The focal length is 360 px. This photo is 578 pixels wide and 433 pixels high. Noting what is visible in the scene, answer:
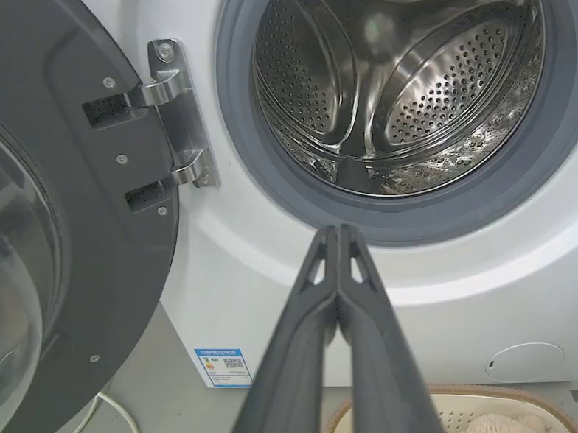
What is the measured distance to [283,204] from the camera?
39.3cm

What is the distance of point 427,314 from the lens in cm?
44.0

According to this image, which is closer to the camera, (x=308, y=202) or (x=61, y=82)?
(x=61, y=82)

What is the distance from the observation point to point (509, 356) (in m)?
0.475

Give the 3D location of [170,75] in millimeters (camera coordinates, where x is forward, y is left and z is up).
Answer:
(320, 100, 119)

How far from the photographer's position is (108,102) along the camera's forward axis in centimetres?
28.8

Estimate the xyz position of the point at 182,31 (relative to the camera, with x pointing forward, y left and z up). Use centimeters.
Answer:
(30.7, 8.7, 15.2)

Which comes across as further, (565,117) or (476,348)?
(476,348)

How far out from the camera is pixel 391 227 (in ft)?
1.304

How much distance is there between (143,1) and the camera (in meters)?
0.293

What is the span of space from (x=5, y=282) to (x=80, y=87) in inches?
5.21

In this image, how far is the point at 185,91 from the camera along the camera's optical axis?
1.080 ft

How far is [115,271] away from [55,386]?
0.117m

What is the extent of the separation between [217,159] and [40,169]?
0.145 metres

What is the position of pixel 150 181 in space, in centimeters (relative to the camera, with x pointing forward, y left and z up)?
(31.9, 11.5, 2.9)

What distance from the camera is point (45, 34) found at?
0.242m

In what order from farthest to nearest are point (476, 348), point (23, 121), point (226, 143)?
point (476, 348) > point (226, 143) > point (23, 121)

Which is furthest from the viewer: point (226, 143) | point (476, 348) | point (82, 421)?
point (82, 421)

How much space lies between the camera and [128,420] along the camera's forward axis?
620 millimetres

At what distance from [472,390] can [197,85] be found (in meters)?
0.456

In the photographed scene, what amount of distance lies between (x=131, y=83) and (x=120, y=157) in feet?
0.186

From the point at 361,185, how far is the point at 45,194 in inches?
12.72
